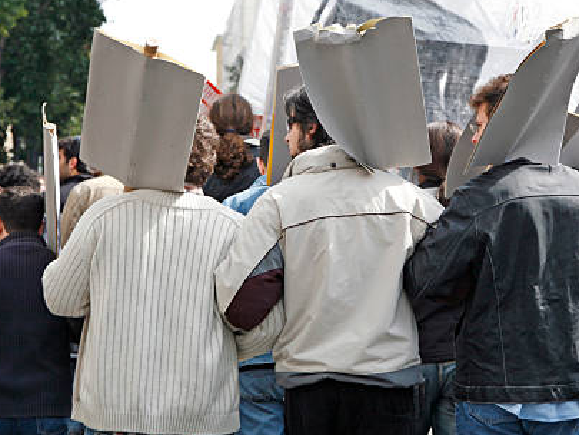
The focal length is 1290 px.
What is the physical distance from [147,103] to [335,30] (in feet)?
1.96

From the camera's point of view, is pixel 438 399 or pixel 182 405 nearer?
pixel 182 405

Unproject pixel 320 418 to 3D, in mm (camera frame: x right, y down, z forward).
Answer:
(95, 604, 3878)

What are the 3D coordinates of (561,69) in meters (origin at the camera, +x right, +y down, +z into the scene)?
(0.78, -0.43, 3.70)

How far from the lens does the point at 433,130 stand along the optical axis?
5.15 m

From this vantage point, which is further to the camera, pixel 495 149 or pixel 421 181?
pixel 421 181

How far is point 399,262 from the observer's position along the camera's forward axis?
3.87 meters

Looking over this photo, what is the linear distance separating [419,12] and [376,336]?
8.85ft

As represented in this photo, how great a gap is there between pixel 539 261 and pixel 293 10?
2659 millimetres

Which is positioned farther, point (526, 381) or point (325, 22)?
point (325, 22)

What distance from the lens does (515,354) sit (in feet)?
12.1

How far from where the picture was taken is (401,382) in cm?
385

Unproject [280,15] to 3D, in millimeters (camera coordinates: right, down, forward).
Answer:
(-40, -955, 6062)

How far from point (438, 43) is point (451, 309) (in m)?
1.89

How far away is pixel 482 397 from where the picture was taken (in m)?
3.73

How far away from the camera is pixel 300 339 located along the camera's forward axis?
3.89 metres

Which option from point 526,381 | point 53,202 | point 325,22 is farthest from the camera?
point 325,22

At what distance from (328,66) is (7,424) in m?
1.95

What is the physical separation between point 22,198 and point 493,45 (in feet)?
8.10

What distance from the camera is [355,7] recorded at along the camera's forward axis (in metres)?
6.13

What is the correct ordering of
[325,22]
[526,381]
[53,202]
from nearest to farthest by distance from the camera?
[526,381] → [53,202] → [325,22]

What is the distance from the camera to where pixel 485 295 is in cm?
374

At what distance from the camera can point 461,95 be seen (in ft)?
20.1
